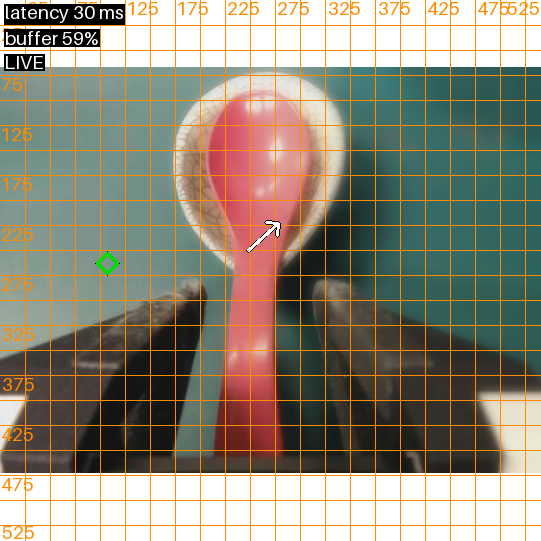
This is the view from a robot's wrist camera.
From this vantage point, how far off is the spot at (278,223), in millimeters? 175
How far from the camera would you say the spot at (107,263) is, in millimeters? 204
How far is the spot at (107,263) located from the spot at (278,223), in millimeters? 70
